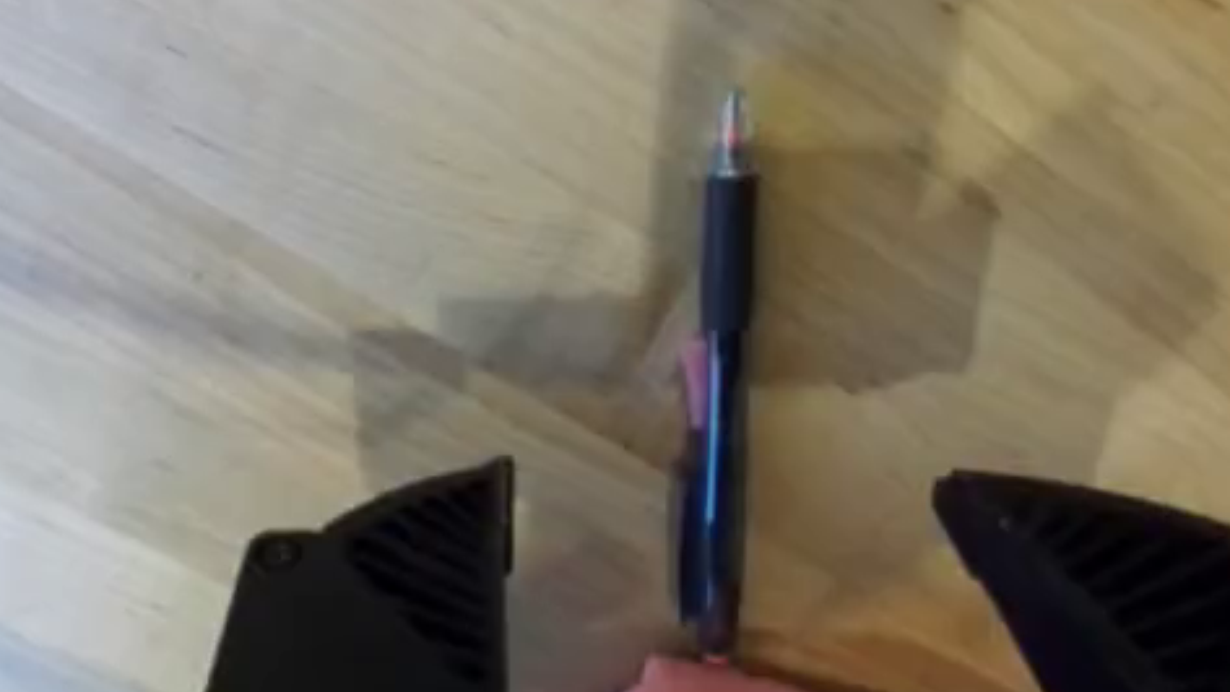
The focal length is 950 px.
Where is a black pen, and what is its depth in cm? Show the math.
Pixel: (713, 466)
Edges: (707, 656), (726, 100)
Size in pixels = √((726 − 707)² + (656 − 100)²) = 556 px
Actual size ≈ 14.2 cm
Distance = focal length × actual size ÷ size in pixels = 950 × 14.2 ÷ 556 = 24.3 cm
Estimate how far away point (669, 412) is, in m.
0.233
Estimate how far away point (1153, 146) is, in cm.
20.7
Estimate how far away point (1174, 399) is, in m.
0.232
